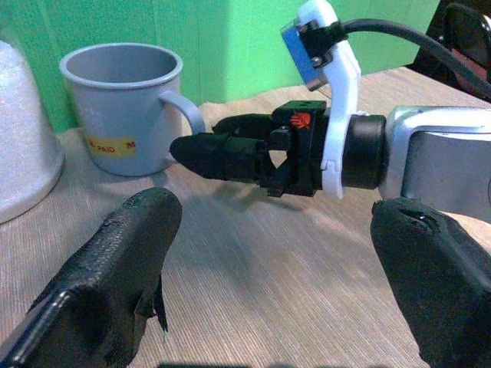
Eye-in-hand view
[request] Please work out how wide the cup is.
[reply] 3.0 inches
